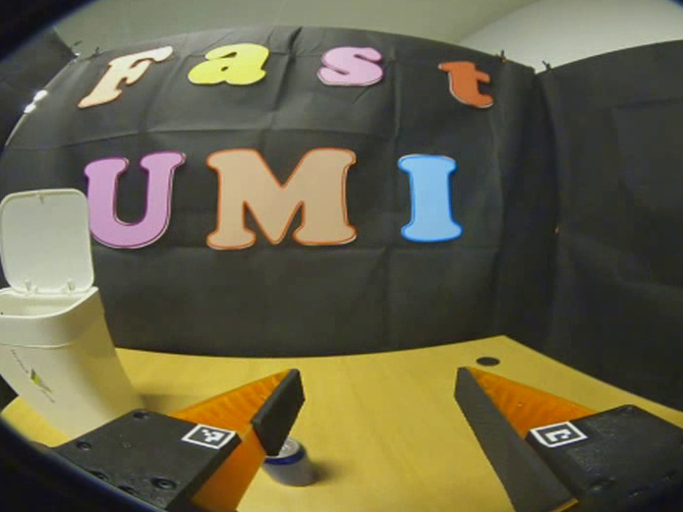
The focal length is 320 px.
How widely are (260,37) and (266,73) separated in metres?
0.196

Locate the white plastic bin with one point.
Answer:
(47, 354)

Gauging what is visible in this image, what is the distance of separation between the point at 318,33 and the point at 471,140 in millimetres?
602

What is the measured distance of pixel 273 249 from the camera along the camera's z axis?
2.298ft

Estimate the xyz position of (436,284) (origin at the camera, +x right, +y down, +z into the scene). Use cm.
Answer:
(24.4, 8.5, 76.6)

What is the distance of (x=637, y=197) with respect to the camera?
0.515 metres

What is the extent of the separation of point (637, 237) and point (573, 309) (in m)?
0.335

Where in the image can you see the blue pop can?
[290,464]

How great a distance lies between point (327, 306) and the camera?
0.733 m

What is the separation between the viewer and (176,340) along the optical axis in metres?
0.682

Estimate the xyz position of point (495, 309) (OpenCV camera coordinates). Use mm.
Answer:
(442, 179, 803)

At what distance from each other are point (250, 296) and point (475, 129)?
809mm

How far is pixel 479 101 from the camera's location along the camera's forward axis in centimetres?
78.5

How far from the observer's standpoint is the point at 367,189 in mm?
725

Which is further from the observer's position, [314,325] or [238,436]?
[314,325]

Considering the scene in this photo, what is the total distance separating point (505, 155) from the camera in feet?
2.565

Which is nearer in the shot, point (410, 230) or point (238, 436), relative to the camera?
point (238, 436)

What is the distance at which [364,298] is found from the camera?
743 millimetres

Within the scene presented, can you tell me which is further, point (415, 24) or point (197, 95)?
point (415, 24)
